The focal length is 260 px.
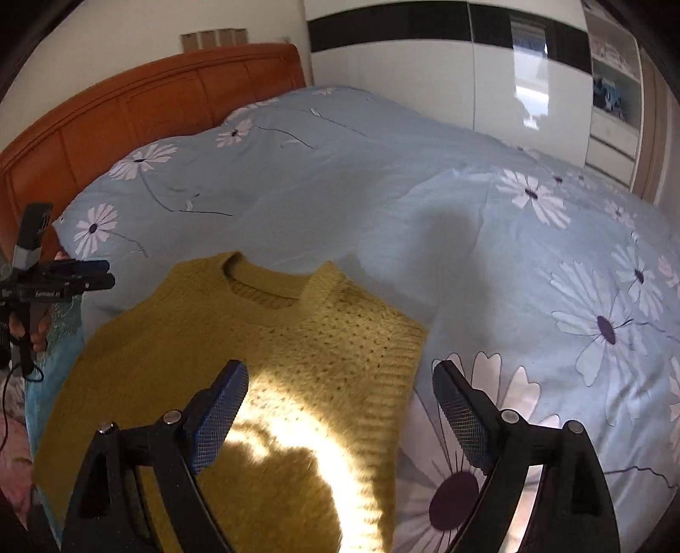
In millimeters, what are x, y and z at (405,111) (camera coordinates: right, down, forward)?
(303, -823, 954)

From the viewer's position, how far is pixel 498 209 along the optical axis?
405mm

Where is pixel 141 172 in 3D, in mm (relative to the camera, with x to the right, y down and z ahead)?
(-591, -364, 565)

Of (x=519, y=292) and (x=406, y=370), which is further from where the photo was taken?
(x=519, y=292)

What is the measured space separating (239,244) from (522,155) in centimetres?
93.4

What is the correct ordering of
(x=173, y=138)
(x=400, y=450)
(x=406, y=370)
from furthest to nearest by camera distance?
1. (x=173, y=138)
2. (x=406, y=370)
3. (x=400, y=450)

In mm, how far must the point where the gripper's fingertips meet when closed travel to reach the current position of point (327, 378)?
82

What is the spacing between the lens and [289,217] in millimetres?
454

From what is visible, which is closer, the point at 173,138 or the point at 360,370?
the point at 360,370

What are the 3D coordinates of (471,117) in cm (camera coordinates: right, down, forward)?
(70.1, -93.3, 102.7)

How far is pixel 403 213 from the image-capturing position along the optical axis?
0.415 meters

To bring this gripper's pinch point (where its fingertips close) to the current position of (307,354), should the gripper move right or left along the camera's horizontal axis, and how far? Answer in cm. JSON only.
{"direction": "left", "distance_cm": 2.8}

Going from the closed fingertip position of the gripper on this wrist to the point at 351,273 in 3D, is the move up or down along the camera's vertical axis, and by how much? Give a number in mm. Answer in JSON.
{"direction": "up", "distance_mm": 63}

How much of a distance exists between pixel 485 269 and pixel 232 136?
0.870m

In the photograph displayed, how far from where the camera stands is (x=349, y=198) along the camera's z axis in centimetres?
47.6

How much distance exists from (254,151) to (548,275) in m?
0.822

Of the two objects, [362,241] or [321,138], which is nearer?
[362,241]

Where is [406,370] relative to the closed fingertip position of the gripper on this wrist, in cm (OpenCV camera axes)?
(5.2, 2.3, 6.7)

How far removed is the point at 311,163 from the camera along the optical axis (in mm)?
652

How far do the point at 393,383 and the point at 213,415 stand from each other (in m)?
0.145

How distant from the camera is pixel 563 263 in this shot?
0.291 m

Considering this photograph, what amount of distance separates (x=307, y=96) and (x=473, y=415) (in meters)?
1.255

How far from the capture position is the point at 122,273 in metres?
0.428

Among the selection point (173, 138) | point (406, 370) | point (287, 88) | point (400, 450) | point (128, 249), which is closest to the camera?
point (400, 450)

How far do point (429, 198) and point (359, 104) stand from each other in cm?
76.7

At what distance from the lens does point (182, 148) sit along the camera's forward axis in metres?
0.646

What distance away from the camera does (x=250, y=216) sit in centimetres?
48.1
